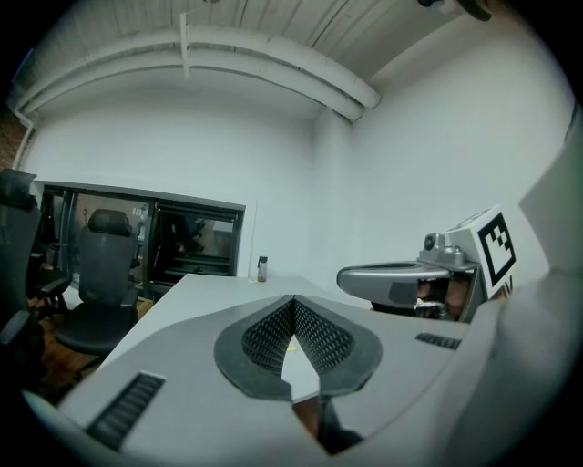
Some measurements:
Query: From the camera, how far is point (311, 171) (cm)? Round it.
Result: 143 cm
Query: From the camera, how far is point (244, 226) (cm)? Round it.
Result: 112 cm
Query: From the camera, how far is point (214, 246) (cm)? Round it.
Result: 135 cm
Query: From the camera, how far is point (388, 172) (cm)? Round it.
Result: 85 cm
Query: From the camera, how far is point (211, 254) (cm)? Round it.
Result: 133 cm
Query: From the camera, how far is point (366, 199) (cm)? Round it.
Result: 102 cm
